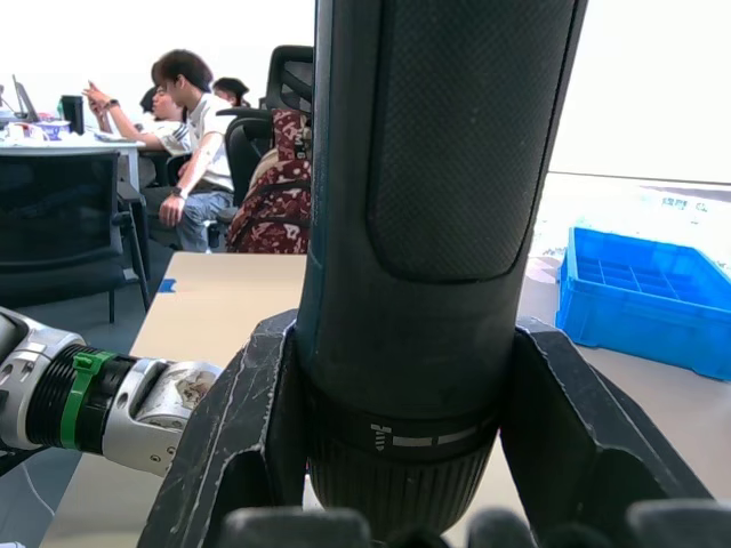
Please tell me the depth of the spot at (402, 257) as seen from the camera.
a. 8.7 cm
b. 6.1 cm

b. 6.1 cm

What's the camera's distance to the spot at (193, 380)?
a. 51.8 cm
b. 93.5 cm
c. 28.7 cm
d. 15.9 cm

c. 28.7 cm

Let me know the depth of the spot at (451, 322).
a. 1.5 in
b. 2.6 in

b. 2.6 in

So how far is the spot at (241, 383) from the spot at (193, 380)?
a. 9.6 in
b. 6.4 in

a. 9.6 in

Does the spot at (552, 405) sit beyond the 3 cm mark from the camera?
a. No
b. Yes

b. Yes

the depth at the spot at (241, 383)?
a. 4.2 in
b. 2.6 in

b. 2.6 in

